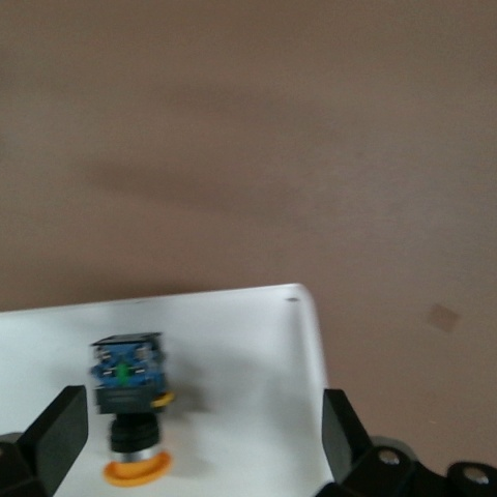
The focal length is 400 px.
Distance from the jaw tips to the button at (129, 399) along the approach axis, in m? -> The button at (129, 399): 0.059m.
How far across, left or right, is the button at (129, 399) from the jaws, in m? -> 0.048m left, more or less.
